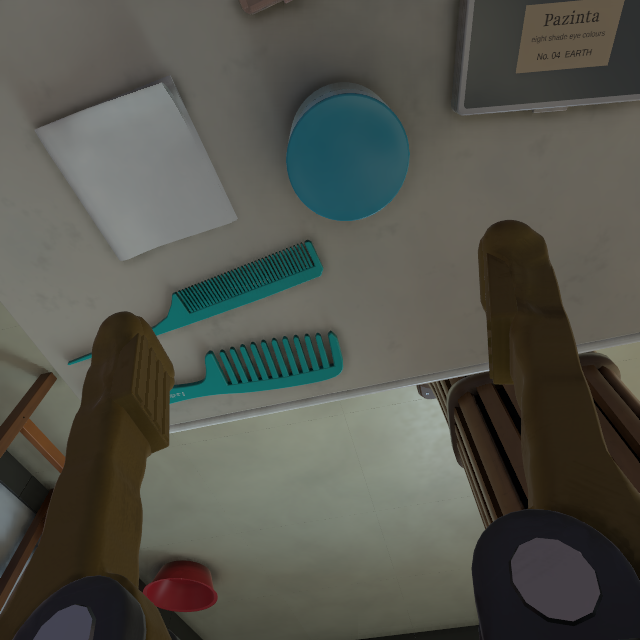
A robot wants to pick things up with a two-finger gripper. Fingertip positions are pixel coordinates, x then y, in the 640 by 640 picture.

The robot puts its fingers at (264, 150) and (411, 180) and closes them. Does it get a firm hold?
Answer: Yes

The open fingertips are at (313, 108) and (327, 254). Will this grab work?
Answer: No

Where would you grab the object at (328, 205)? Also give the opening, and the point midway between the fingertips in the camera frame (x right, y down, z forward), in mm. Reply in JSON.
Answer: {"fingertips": [[272, 170], [418, 122]], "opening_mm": 82, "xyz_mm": [13, -94, 232]}

